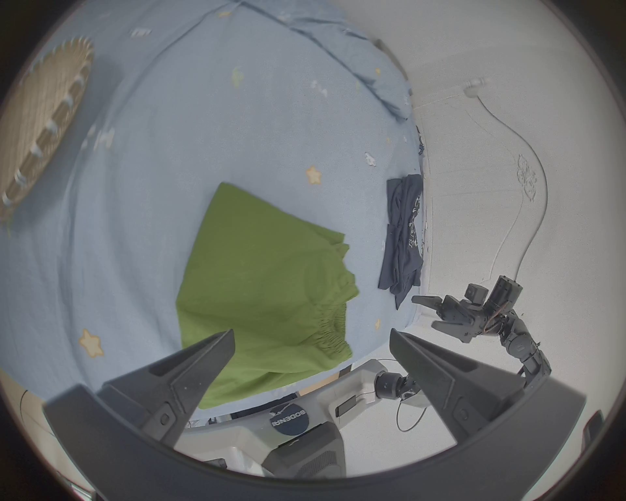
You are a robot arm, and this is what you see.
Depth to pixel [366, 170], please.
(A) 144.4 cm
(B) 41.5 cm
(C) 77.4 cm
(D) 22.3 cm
B
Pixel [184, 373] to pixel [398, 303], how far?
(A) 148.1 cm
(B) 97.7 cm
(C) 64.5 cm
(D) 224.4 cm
C
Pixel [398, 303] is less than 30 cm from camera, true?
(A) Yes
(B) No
B
